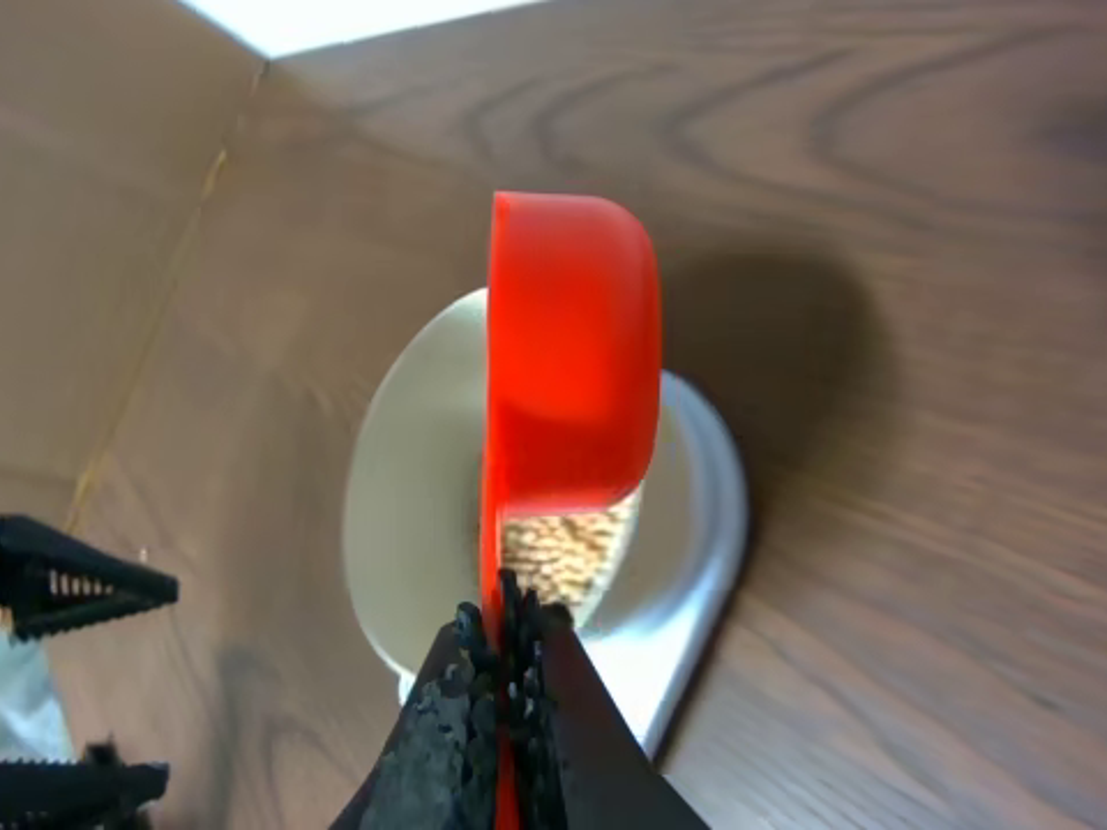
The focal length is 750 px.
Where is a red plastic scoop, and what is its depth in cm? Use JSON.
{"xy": [575, 284], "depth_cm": 10.3}
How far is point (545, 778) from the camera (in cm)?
6.4
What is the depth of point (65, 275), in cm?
90.4
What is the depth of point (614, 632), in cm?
30.9
